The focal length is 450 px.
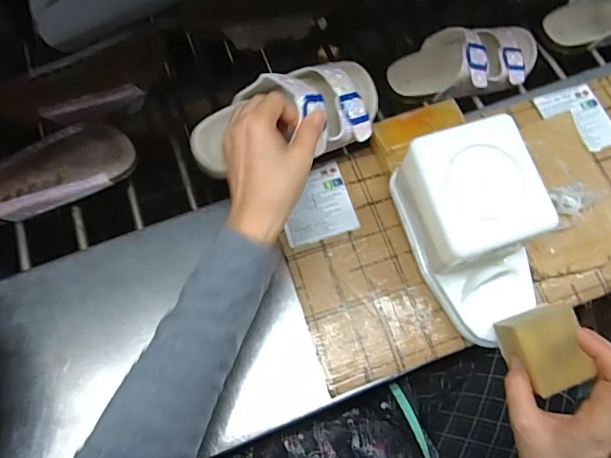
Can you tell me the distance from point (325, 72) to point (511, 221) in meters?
0.238

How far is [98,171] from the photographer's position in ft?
1.683

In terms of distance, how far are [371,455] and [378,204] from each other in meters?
0.254

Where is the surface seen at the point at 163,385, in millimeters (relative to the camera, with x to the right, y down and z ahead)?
(-102, 113, 333)

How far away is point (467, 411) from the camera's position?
0.474m

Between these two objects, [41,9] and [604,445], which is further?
[41,9]

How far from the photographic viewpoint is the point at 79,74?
23.00 inches

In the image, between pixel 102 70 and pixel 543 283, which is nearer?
pixel 543 283

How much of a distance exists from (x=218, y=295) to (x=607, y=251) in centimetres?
38.4

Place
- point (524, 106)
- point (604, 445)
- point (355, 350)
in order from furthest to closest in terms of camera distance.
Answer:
point (524, 106) > point (355, 350) > point (604, 445)

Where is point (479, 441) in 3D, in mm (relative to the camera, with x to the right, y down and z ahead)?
(184, 225, 457)

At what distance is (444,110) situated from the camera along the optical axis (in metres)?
0.465

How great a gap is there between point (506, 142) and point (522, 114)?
177 mm

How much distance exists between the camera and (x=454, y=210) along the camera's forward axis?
35.2cm

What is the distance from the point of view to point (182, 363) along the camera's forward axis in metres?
0.337

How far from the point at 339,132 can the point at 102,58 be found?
0.350 metres

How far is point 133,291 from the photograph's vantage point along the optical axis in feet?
1.537

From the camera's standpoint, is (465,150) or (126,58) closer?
(465,150)

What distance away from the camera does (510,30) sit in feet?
1.870

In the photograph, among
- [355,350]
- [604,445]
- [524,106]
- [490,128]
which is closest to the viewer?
[604,445]

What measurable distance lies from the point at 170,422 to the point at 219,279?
0.351ft

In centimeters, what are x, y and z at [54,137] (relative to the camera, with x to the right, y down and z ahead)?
(-29.1, -10.7, 55.0)

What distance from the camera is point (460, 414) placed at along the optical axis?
1.564ft
